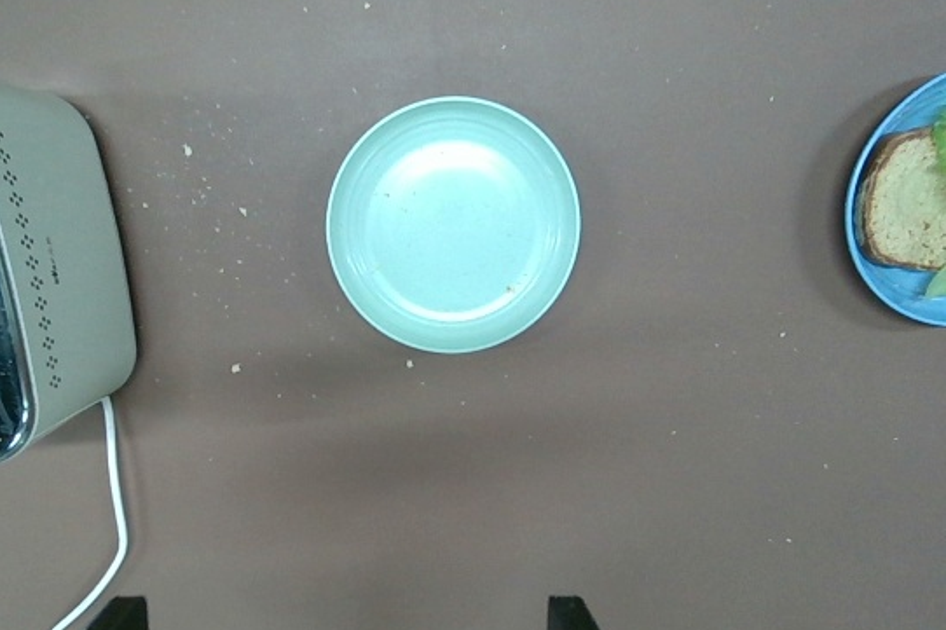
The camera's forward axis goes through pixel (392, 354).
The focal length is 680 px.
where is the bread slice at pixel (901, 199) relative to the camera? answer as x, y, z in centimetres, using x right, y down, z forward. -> [37.8, -11.5, 49.9]
